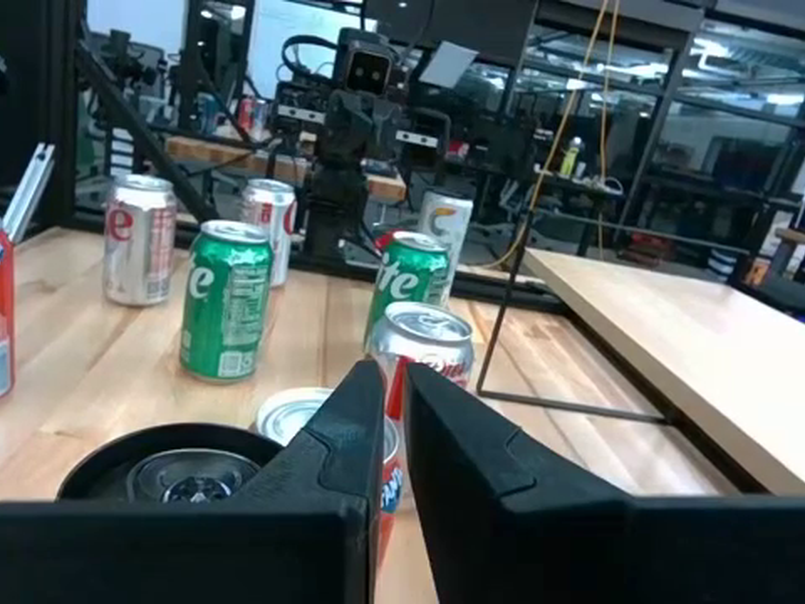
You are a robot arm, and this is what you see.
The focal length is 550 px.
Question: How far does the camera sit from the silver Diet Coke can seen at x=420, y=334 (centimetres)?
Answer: ~30.1 centimetres

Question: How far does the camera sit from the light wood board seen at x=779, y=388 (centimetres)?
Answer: ~27.0 centimetres

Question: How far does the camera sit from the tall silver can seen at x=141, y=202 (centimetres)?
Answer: ~51.3 centimetres

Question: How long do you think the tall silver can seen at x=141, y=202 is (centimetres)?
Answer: ~12.6 centimetres

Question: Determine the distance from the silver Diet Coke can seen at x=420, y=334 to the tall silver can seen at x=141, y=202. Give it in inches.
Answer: ~13.3 inches

